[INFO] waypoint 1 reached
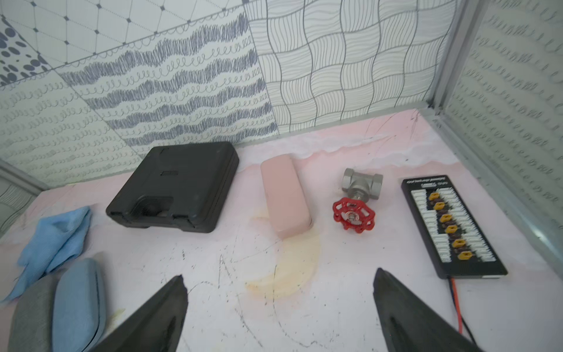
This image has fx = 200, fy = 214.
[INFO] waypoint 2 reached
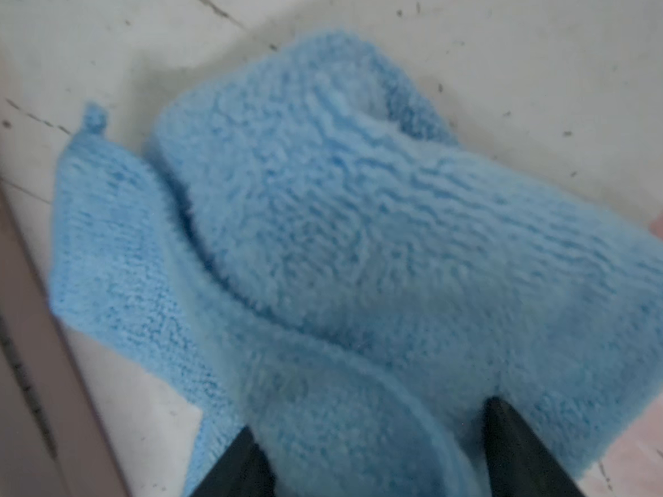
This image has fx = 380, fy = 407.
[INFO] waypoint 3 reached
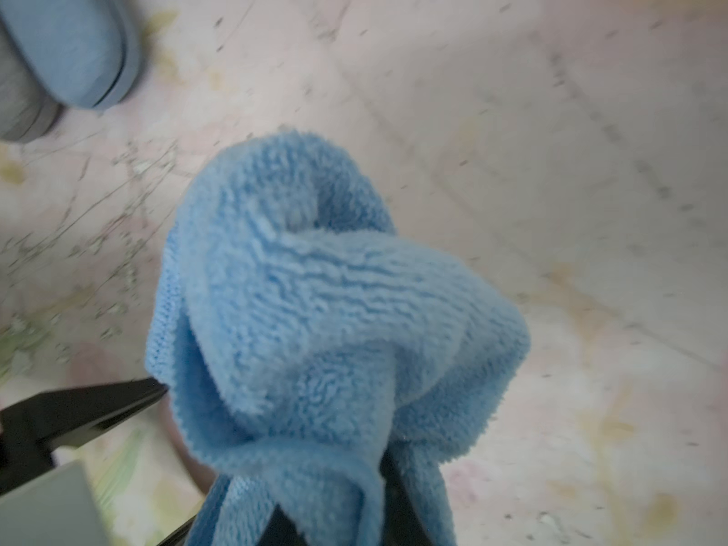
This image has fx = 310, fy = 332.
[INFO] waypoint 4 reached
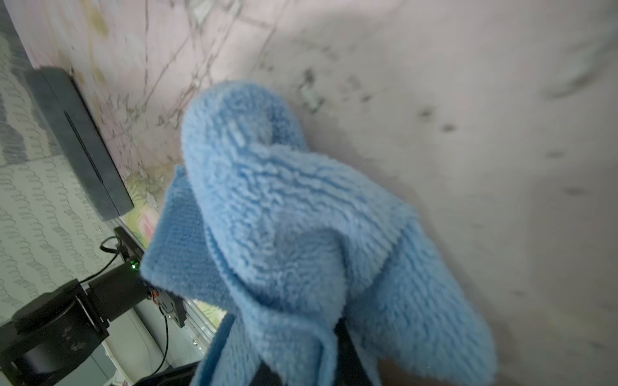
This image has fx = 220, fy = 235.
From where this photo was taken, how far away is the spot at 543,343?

About 6.0 centimetres.

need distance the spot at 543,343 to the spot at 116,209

About 35.1 centimetres.

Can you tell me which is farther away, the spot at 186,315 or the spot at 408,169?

The spot at 186,315.

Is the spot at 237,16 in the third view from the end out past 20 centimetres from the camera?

No.

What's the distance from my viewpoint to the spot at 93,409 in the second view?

About 13.2 centimetres.

